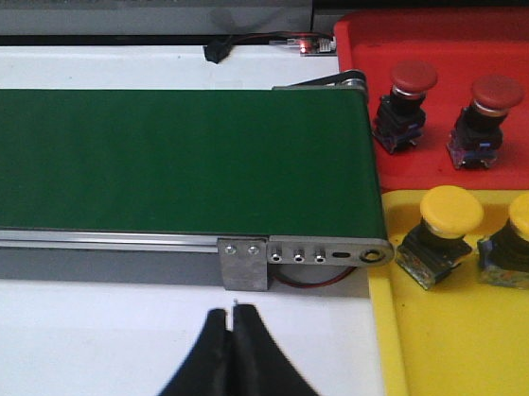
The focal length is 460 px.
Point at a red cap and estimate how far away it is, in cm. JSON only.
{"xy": [413, 76], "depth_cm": 38.2}
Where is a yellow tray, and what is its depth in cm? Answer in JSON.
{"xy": [456, 339], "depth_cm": 32.5}
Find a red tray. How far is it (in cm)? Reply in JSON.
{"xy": [469, 43], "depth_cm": 51.9}
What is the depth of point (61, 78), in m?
0.540
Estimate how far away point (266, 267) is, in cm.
32.7
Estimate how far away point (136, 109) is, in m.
0.390
